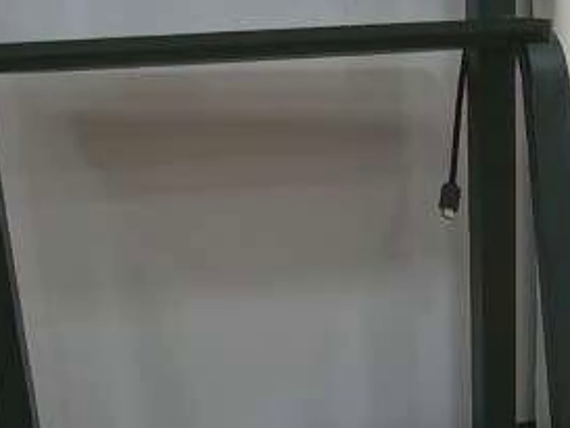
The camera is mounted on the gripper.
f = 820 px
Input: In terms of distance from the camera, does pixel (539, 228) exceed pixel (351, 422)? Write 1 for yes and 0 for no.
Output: 0
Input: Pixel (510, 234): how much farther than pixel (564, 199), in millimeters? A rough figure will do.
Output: 144 mm
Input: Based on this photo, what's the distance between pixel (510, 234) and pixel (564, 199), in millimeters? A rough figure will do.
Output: 149 mm
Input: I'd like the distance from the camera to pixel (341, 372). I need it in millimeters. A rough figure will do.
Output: 1030 mm
